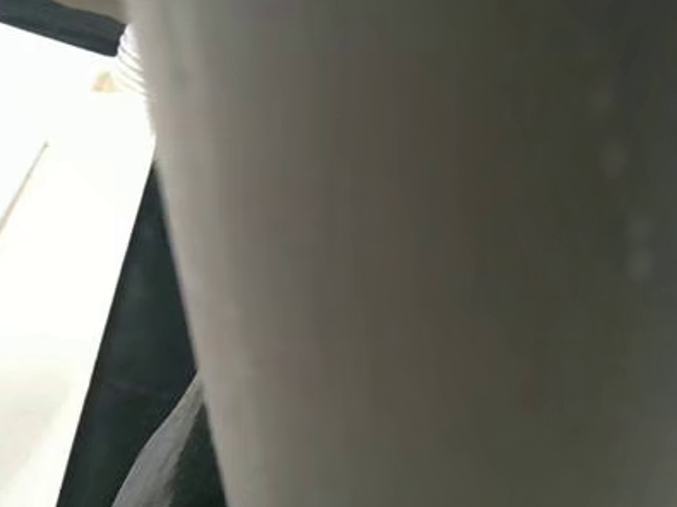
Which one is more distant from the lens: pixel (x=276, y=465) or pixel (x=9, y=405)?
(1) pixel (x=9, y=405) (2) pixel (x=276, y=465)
(1)
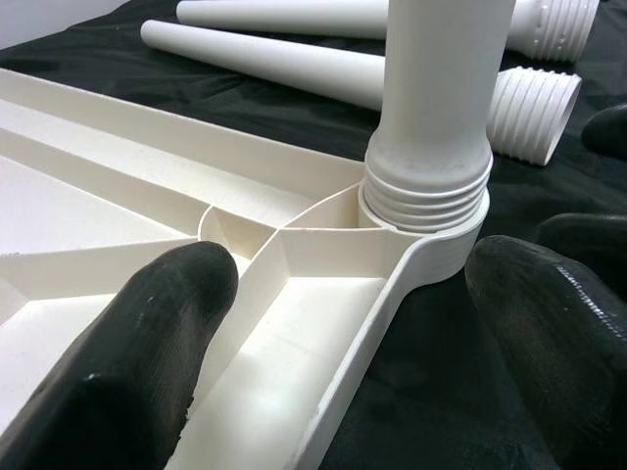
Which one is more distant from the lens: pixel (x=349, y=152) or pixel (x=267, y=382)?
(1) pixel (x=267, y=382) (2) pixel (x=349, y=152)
(2)
